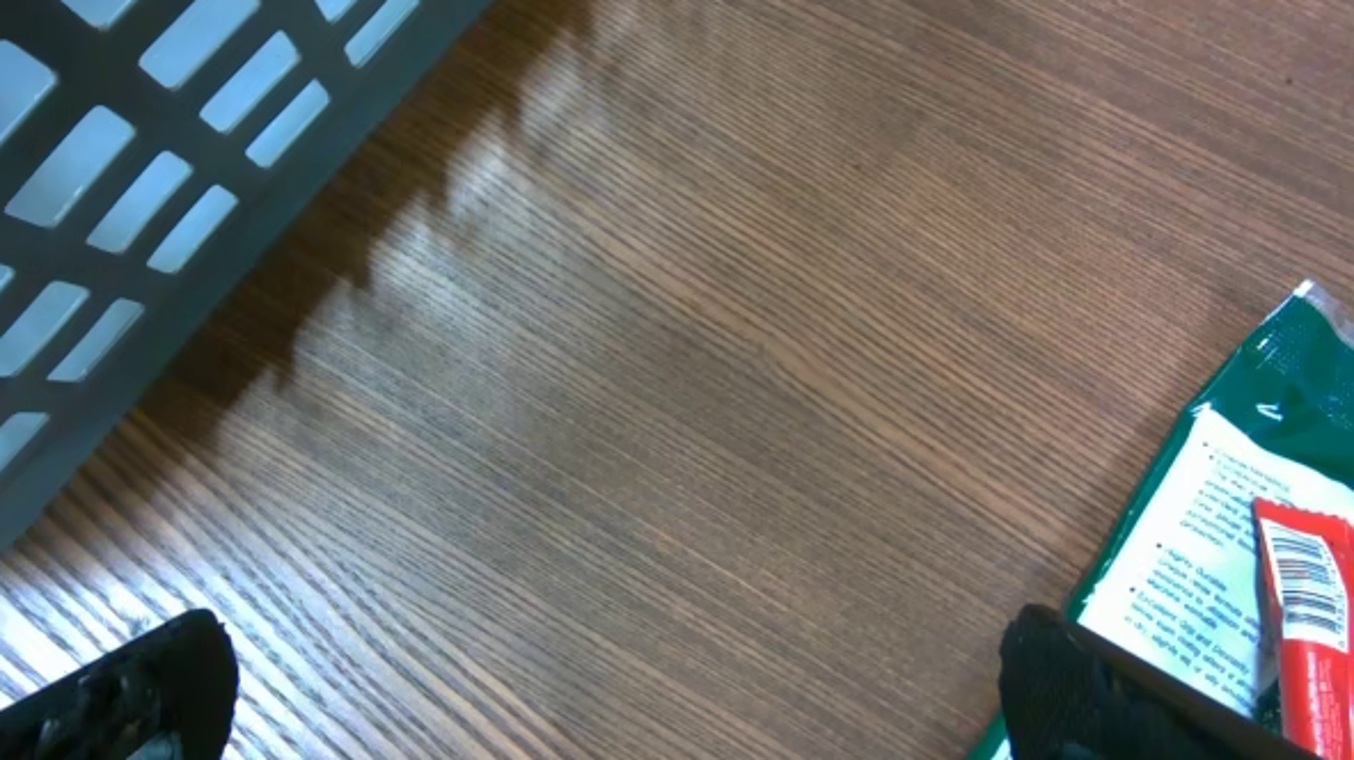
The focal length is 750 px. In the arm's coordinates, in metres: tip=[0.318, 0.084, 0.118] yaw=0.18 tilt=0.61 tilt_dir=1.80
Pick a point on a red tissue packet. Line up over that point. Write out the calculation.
Red tissue packet: at (1304, 536)
Going straight down, the gripper lands at: (636, 568)
Error right in the picture ~ 0.183 m
Error up in the picture ~ 0.012 m
Picture right, in the arm's axes = (cos(yaw), sin(yaw)) = (cos(0.18), sin(0.18)) = (0.984, 0.179)
Picture up, in the arm's axes = (-sin(yaw), cos(yaw)) = (-0.179, 0.984)
Move = error right * picture right + error up * picture up = 0.183 * (0.984, 0.179) + 0.012 * (-0.179, 0.984) = (0.178, 0.045) m
New position = tip + move = (0.318, 0.084) + (0.178, 0.045) = (0.496, 0.129) m
Length of the move = sqrt(0.178**2 + 0.045**2) = 0.184 m
Lined up before the move (within 0.02 m)? 0.184 >= 0.02, so no
